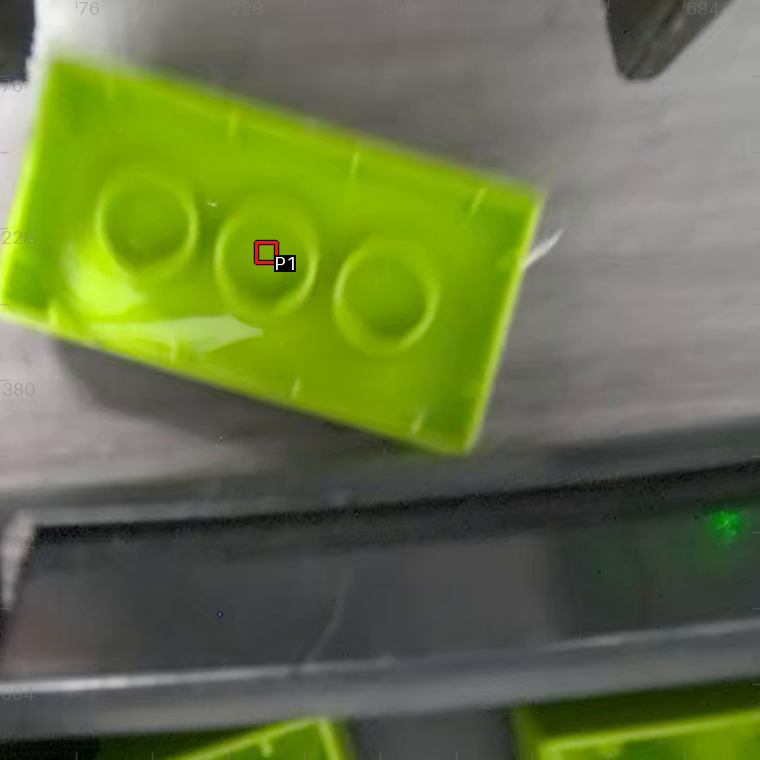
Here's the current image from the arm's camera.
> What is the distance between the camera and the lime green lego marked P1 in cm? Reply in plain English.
The camera is 9.9 cm from the lime green lego marked P1.
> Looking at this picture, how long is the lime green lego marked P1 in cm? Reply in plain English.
close to 6.3 cm
